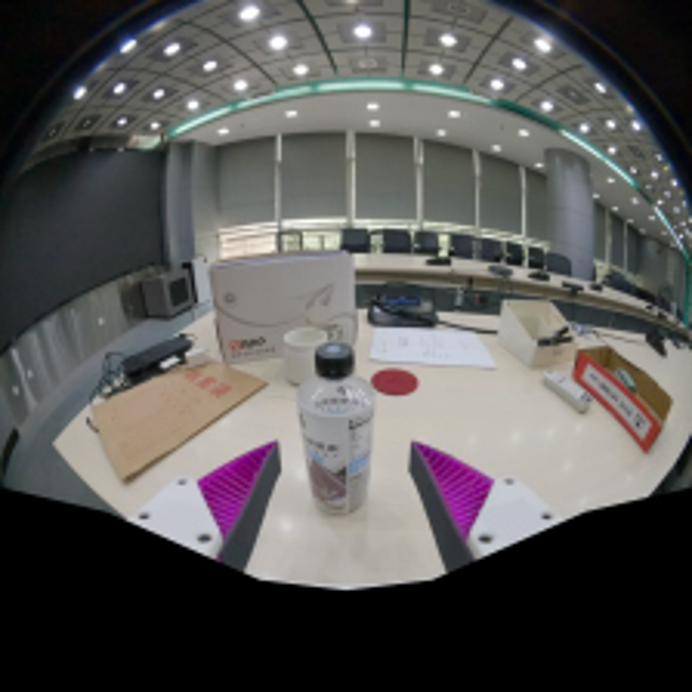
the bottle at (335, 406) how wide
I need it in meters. ~0.053m
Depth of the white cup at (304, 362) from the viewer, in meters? ~0.476m
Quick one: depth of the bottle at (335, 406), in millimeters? ~202mm
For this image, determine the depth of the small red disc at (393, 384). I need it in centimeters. ~50.0cm
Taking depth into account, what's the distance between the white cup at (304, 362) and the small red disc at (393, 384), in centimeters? ~17.1cm
